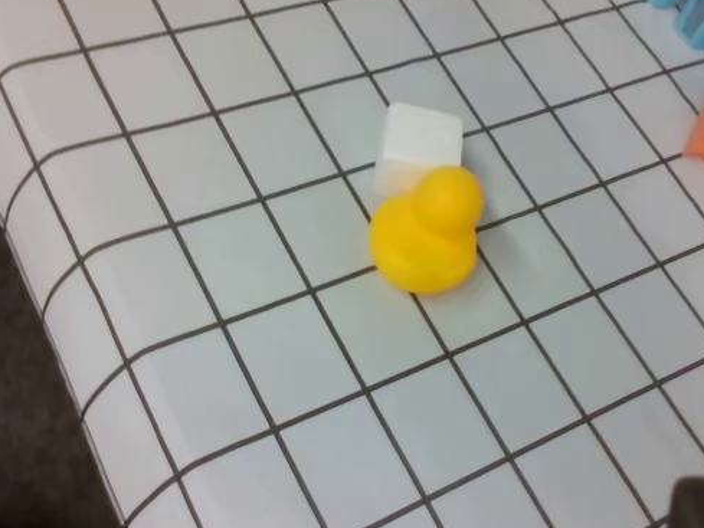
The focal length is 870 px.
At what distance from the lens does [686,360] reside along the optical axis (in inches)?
14.68

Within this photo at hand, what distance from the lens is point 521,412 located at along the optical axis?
343mm

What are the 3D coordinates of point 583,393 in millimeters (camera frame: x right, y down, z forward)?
(95, 53, 354)

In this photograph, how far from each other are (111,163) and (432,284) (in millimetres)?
139

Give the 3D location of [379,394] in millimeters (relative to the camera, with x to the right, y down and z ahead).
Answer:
(10, 50, 334)

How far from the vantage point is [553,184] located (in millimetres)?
408

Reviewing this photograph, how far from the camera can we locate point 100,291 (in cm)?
33.5

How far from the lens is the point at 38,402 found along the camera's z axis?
3.324ft

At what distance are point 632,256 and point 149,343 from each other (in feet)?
0.71

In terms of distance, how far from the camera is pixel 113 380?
1.058 feet

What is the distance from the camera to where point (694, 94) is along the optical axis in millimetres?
465

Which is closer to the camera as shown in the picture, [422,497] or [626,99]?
[422,497]

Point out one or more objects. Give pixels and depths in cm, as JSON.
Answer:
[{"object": "yellow duck", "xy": [426, 236], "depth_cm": 34.8}, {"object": "white cube", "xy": [416, 146], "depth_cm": 36.6}]

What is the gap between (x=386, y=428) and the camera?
0.33 meters

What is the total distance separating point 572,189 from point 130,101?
0.661 feet

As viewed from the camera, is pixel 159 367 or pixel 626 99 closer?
pixel 159 367

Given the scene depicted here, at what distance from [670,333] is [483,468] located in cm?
11.3
